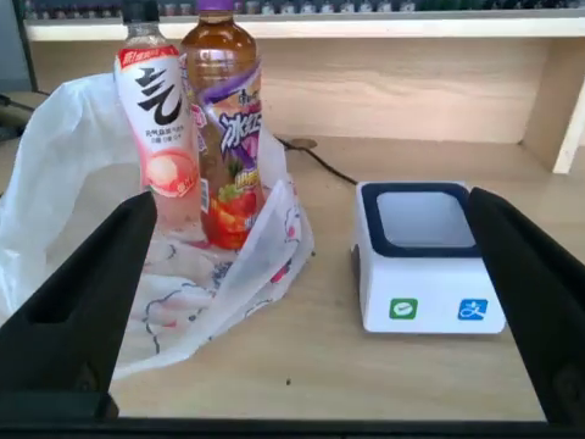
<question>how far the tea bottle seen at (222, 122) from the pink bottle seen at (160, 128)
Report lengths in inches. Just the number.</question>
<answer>3.2</answer>
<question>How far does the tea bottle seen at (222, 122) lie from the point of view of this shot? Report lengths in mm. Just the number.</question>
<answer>328</answer>
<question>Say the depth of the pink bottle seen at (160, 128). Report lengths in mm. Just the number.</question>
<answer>375</answer>
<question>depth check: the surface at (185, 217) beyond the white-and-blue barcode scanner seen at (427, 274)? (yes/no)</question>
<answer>Yes.</answer>
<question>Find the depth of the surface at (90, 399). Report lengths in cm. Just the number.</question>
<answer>6.1</answer>
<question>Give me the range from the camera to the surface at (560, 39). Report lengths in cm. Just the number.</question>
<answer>51.8</answer>
